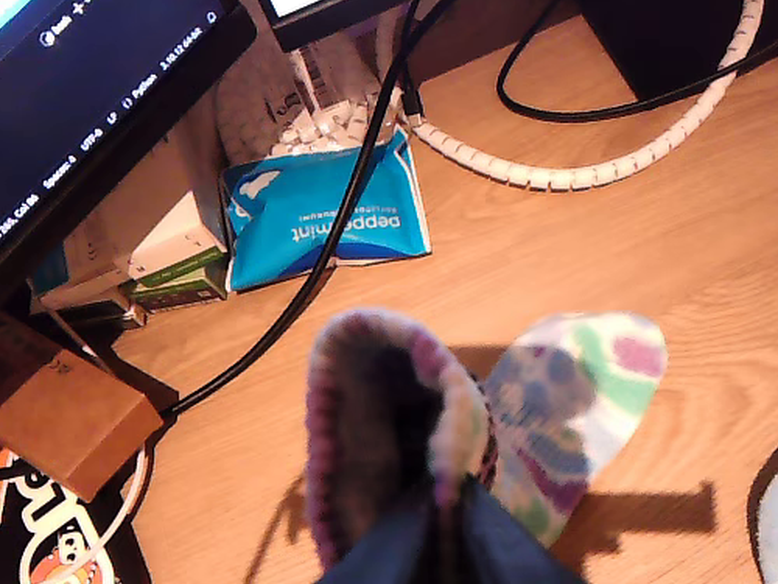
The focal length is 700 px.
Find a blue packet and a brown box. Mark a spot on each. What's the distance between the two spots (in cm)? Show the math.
Blue packet: at (283, 198), depth ~ 39.5 cm
Brown box: at (45, 404), depth ~ 34.6 cm
Difference in the image plane ~ 15.4 cm
Depth difference = 39.5 - 34.6 = 4.9 cm
Straight-line distance = sqrt(difference in the image plane**2 + depth difference**2) = sqrt(15.4**2 + 4.9**2) = 16.2 cm
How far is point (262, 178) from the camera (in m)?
0.409
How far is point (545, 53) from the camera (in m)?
0.441
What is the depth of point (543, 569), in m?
0.093
